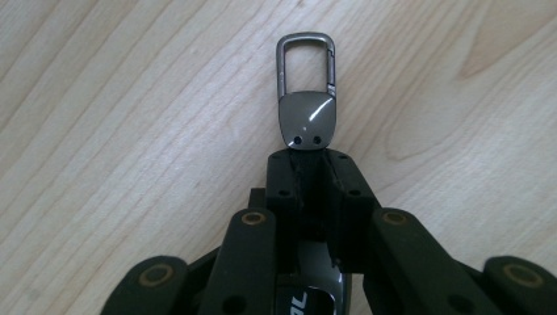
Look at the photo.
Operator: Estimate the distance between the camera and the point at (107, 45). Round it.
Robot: 4 in
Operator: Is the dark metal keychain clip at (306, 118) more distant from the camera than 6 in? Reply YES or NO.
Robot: NO
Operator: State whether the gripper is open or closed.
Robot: The gripper is mostly closed, with its fingertips close together around the keychain.
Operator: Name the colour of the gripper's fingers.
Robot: Black.
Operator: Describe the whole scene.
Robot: A black gripper reaches in from the bottom of the photo over a light wood-grain surface. Between its fingers is a shiny dark keychain with a metal clip at the top and some white lettering near the bottom. The rest of the surface in view is clear.
